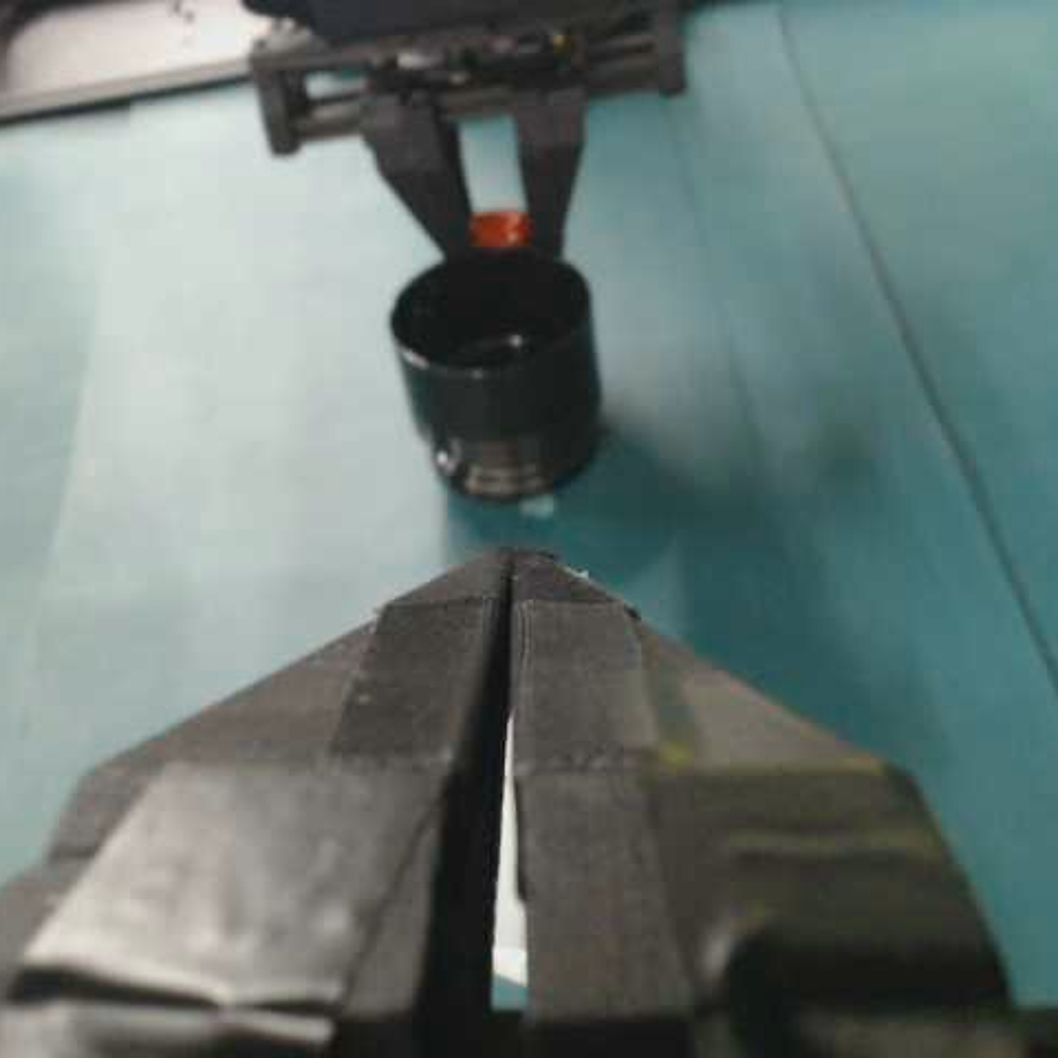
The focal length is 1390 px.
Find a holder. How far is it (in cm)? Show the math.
Pixel: (499, 375)
Edge pixels: (482, 248), (512, 500)
Span in pixels = √((512 − 482)² + (500 − 248)²) = 254 px
Actual span ≈ 9.1 cm
Depth = focal length × actual span ÷ span in pixels = 1390 × 9.1 ÷ 254 = 49.8 cm
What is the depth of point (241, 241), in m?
0.672
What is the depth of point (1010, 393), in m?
0.523
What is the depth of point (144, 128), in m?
0.770
